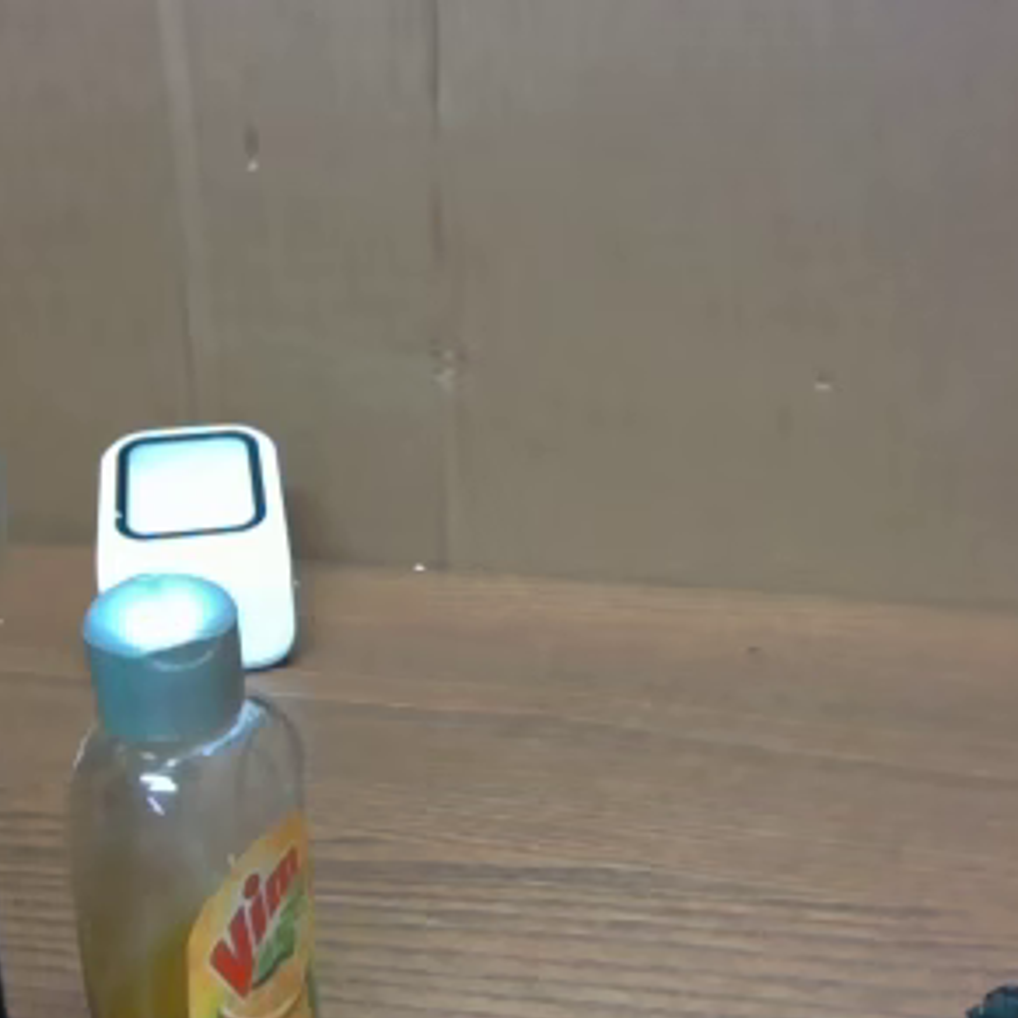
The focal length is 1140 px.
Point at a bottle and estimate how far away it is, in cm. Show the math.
Position in the image: (190, 844)
Endpoints: (77, 923), (310, 898)
Apparent size = sqrt((310 - 77)^2 + (923 - 898)^2) = 234 px
Actual size ≈ 5.1 cm
Depth = focal length * actual size / apparent size = 1140 * 5.1 / 234 = 24.8 cm
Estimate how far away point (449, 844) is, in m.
0.420
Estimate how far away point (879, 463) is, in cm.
57.1
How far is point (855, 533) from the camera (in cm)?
58.8
